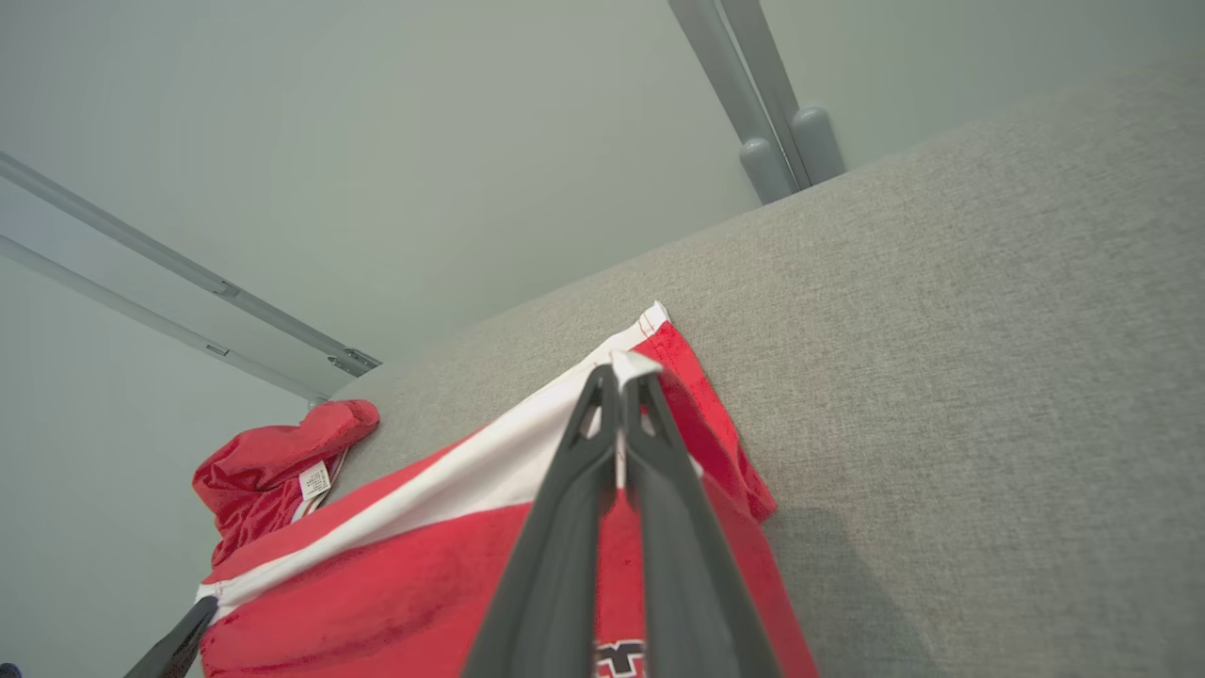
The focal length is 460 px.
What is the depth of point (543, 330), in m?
0.379
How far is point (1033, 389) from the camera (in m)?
0.160
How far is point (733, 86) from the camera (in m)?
0.516
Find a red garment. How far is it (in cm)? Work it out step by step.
Pixel: (245, 481)
Edges: (260, 428), (302, 500)
Apparent span = sqrt((302 - 260)^2 + (500 - 428)^2) = 83 px
True span: about 7.8 cm
Distance = focal length * true span / apparent span = 460 * 7.8 / 83 = 43.2 cm
